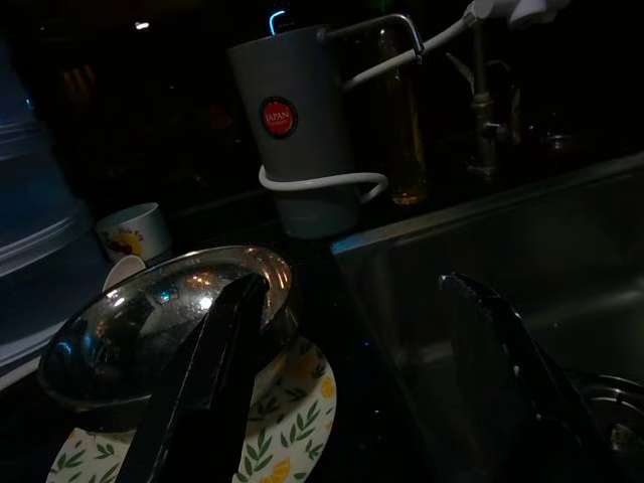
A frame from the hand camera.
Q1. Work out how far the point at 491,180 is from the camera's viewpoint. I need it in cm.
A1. 58.6 centimeters

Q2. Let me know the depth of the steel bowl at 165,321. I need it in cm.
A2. 31.7 centimeters

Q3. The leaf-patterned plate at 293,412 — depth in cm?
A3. 27.2 centimeters

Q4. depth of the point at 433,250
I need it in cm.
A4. 54.8 centimeters

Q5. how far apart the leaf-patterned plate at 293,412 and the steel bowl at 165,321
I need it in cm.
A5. 12.3 centimeters

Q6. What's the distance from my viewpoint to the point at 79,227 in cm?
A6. 46.3 centimeters

